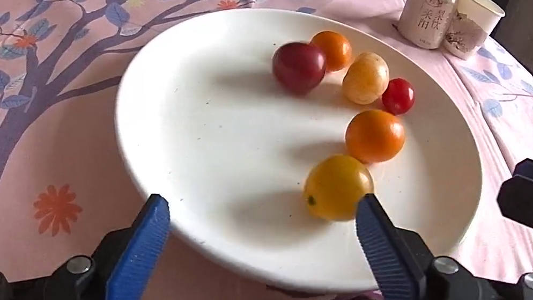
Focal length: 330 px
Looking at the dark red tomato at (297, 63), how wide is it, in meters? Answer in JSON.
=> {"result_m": 0.040}
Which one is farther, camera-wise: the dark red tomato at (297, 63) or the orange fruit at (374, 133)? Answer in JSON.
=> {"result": "dark red tomato"}
